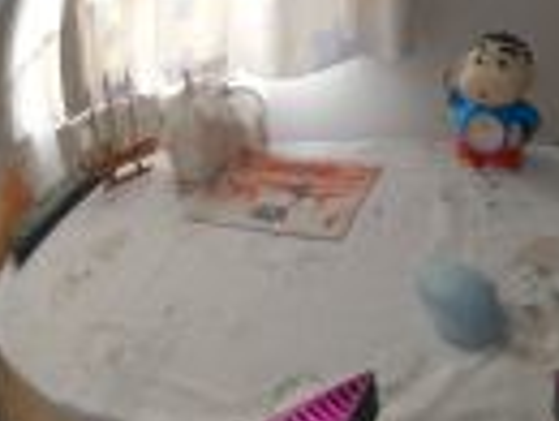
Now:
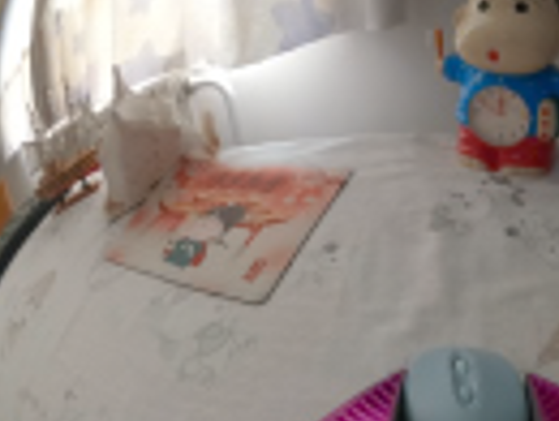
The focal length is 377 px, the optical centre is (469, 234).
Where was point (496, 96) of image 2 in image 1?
[483, 120]
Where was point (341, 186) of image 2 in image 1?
[377, 174]
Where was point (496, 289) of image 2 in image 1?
[482, 233]
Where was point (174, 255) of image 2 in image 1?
[259, 215]
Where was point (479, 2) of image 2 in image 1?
[475, 58]
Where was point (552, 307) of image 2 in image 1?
[514, 243]
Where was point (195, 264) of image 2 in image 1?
[281, 219]
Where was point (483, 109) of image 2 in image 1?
[474, 127]
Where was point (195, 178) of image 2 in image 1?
[257, 164]
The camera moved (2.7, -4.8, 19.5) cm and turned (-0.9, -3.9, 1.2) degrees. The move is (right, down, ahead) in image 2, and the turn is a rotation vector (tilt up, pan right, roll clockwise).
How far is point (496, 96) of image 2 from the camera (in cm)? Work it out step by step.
Same point in image 1: (483, 120)
Lens distortion: too large to triangulate
Estimated depth: about 35.1 cm
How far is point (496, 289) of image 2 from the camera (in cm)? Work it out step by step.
Same point in image 1: (482, 233)
Lens distortion: small
With the camera's turn undone = (482, 233) rotated by (0.9, 3.9, -1.2) degrees = (508, 227)
Shift in y = 227 - 289 = -62 px
Pixels from centre = 227 - 234 = -7 px
Depth = (focal length * move down - pixels from centre * move ahead) / shift = (377 * (-4.8) - (-7) * 19.5) / (-62) = (-1809.6 - (-136.5)) / (-62) = -1673.1 / (-62) = 27.0 cm
